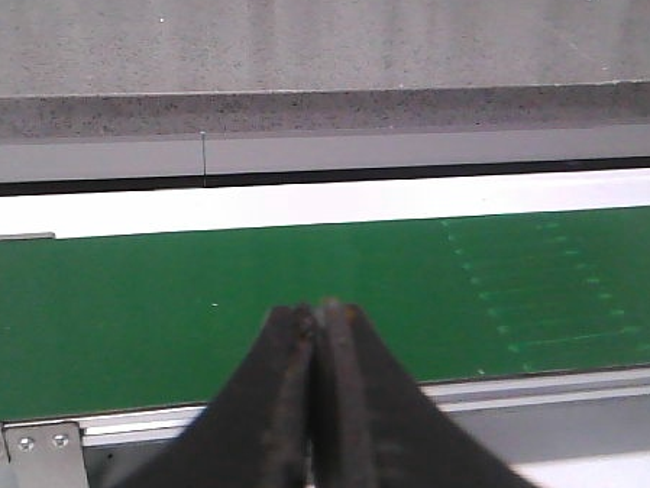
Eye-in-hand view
pixel [243, 128] camera range (centimeters):
61.9
pixel [615, 35] distance to camera (centimeters):
75.3
spatial distance pixel [243, 128] to pixel [615, 35] (centimeters):
42.2
direct distance pixel [74, 104]–pixel [228, 16] (centimeters):
23.9
pixel [74, 104] depth (centimeters):
58.0
camera depth of pixel [491, 294] (centimeters):
43.4
